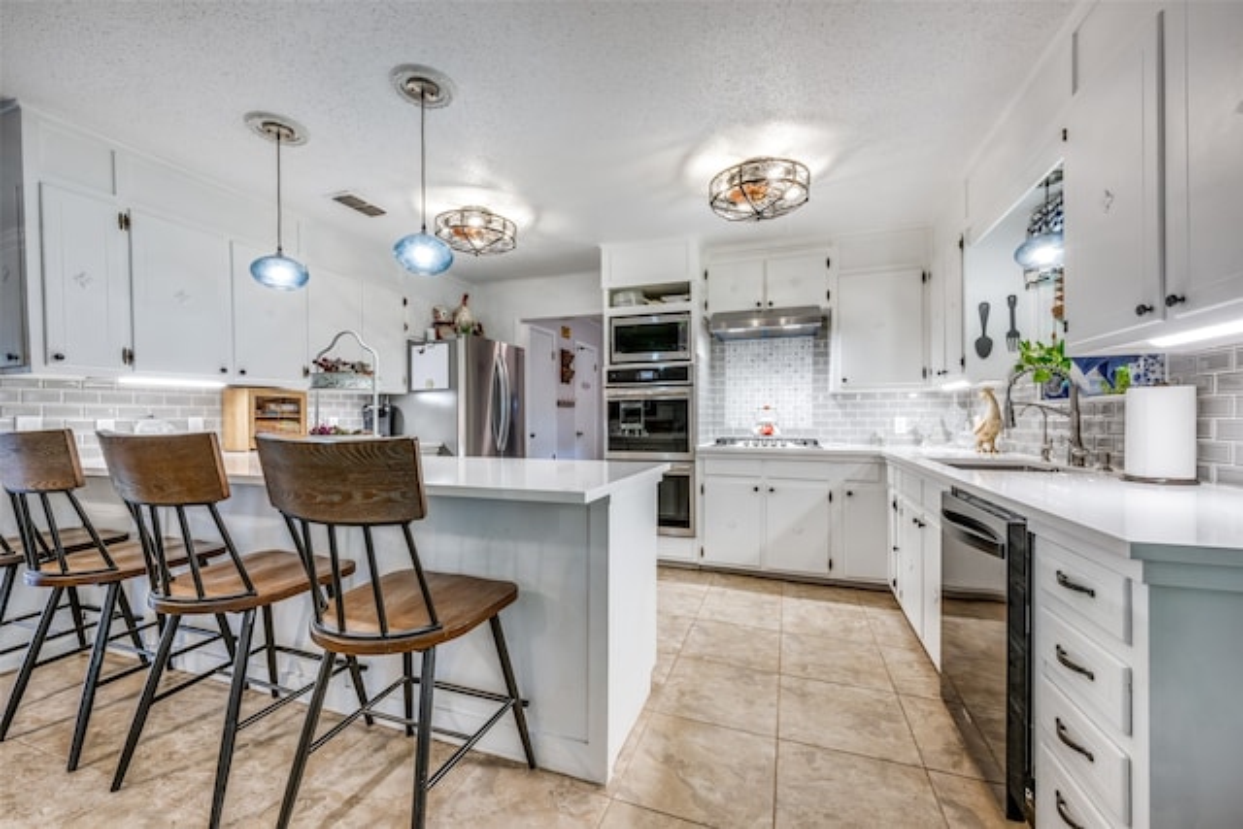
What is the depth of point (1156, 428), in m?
1.499
